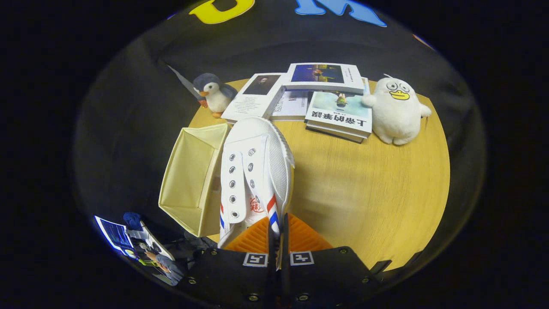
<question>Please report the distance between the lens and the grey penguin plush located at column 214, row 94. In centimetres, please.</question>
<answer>43.6 cm</answer>
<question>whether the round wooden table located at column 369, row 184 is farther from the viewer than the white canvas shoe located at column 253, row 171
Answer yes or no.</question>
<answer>yes</answer>
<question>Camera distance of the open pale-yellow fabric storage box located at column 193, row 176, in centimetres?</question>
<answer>39.6 cm</answer>
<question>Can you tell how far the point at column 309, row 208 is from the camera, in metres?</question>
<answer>0.332 m</answer>
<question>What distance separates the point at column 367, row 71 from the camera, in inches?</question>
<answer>15.3 in</answer>
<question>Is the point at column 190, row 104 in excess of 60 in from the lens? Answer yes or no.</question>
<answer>no</answer>
